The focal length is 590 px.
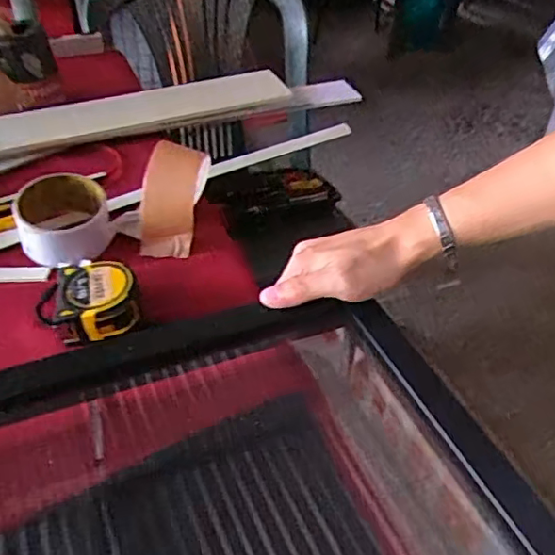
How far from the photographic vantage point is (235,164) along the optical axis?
27.34 inches

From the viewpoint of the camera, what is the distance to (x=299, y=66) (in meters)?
1.313

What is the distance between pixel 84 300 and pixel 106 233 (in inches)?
4.02

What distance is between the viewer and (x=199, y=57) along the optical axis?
1305 millimetres

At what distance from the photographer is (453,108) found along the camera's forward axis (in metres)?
2.359

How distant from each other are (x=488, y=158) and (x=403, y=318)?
2.026 m

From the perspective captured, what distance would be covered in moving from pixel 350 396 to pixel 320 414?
2.8 cm

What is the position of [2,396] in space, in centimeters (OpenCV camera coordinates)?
(-18.3, 7.9, 39.9)

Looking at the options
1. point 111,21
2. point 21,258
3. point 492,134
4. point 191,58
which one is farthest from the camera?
point 492,134

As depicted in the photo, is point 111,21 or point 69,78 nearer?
point 69,78

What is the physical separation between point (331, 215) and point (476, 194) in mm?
829

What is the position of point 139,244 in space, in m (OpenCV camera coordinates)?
(-0.133, -0.032, 0.575)

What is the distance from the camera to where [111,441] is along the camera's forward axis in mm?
434

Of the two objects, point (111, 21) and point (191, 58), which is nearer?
point (111, 21)

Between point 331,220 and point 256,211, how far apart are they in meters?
0.172

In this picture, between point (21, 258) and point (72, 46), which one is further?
point (72, 46)

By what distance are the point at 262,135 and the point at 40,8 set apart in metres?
1.514

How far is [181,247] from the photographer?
56.6 centimetres

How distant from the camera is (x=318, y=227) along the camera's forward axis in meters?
1.259

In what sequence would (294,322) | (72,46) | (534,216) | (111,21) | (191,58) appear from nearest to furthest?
(534,216) → (294,322) → (72,46) → (111,21) → (191,58)

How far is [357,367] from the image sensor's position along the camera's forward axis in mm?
487

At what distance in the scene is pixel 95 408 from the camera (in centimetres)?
42.8

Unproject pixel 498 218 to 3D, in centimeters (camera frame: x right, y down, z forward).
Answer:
(16.0, -4.3, 42.1)
